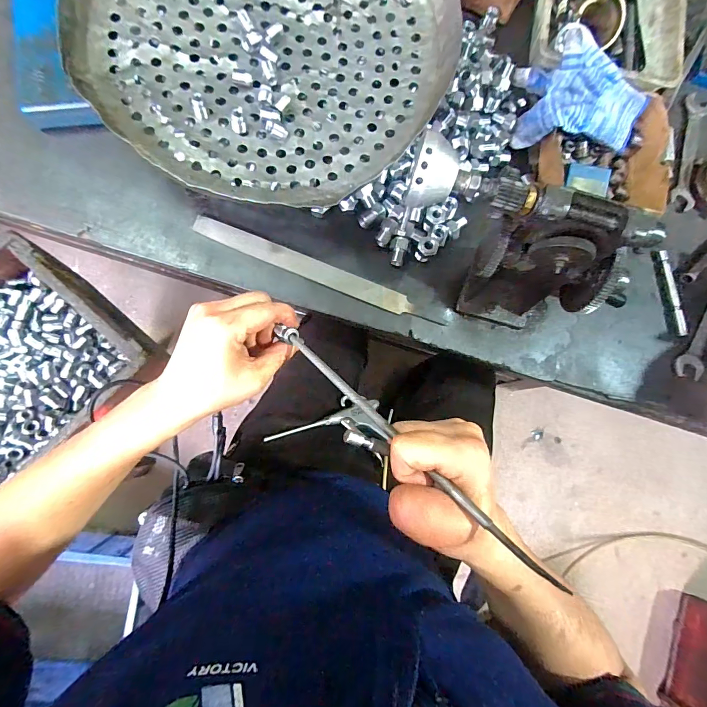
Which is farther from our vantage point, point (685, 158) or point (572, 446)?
point (572, 446)

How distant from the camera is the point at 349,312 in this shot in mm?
430

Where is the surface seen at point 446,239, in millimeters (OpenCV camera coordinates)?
(107, -131, 436)

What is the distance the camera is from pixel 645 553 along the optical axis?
1.041 meters

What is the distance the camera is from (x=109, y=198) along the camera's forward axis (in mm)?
429

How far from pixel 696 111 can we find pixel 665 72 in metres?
0.109

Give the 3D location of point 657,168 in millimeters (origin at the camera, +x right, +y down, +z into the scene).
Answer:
(359, -219, 448)

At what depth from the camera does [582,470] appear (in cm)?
105.1

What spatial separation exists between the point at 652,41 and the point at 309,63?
1.422 ft

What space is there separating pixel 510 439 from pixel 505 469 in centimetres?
8.3

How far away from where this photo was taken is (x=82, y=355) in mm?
472

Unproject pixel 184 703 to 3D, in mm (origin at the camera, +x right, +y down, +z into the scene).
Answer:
(-75, 156, 169)

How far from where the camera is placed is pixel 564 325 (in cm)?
45.8

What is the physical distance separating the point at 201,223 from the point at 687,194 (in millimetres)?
612

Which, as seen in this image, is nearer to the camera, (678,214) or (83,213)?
(83,213)

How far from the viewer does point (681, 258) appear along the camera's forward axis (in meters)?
0.475

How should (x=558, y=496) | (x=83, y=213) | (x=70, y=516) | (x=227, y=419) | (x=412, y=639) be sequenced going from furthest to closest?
(x=558, y=496)
(x=227, y=419)
(x=83, y=213)
(x=70, y=516)
(x=412, y=639)

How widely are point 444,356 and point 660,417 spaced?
0.284 m

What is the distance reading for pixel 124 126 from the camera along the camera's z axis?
1.209ft

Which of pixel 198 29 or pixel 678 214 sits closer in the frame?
pixel 198 29

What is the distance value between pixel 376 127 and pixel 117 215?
0.993ft

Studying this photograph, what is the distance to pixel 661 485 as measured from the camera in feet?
3.449

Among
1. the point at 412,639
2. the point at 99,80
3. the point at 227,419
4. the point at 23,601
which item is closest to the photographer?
the point at 412,639
